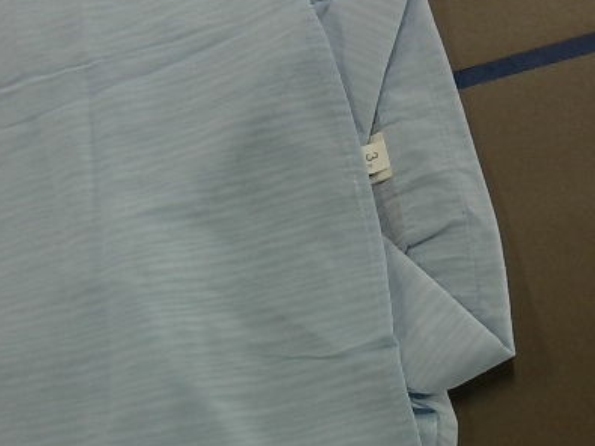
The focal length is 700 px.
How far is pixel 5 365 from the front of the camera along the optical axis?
0.389m

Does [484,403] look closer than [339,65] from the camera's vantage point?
Yes

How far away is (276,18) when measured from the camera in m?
0.389

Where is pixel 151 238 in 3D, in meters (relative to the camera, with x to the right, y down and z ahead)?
(-0.077, 0.009, 0.376)

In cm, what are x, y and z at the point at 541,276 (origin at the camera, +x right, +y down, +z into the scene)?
(10.8, 2.3, 30.0)

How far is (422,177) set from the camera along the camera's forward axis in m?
0.330

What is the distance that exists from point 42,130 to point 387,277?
0.230m

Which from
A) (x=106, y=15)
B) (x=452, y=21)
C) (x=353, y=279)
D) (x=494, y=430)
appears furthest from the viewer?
(x=106, y=15)

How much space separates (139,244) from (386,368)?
0.494 feet

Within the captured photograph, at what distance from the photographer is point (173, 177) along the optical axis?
38.3cm

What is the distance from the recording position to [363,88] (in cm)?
35.5

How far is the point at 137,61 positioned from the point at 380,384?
0.770ft

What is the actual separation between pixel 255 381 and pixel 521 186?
6.14 inches

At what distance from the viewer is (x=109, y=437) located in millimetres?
354

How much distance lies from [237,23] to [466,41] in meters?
0.129

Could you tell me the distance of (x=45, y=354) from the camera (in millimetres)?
381

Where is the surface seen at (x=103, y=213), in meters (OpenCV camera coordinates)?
(-0.106, -0.005, 0.392)

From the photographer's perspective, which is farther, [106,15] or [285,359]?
[106,15]

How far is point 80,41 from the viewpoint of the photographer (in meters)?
0.436

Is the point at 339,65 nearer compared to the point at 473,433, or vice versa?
the point at 473,433

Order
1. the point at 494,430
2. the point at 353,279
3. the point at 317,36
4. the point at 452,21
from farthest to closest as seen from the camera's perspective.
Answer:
the point at 317,36 → the point at 452,21 → the point at 353,279 → the point at 494,430

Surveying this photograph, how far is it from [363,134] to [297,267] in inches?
2.89

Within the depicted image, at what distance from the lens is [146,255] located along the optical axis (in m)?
0.374
